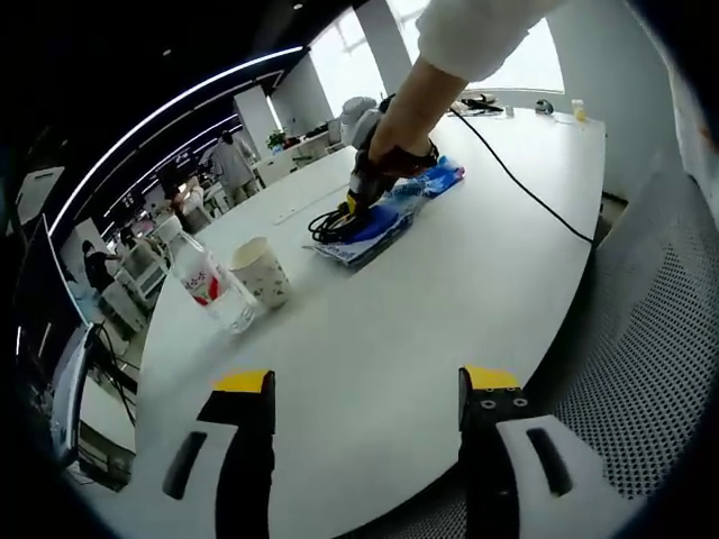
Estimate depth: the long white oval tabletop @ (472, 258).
25.8 centimetres.
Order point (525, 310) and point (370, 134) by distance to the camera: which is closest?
Point (525, 310).
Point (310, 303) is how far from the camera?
28.9 centimetres.
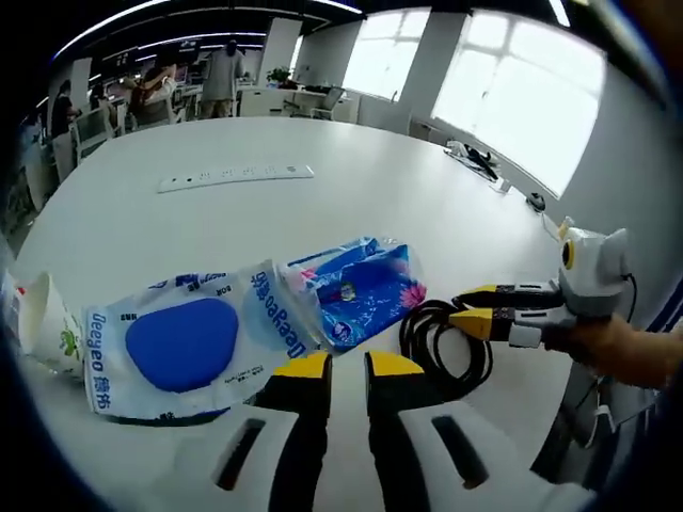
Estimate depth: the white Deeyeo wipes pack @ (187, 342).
13.2 centimetres.
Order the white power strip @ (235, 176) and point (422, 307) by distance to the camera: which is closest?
Point (422, 307).
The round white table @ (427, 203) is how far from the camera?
45.6 centimetres.
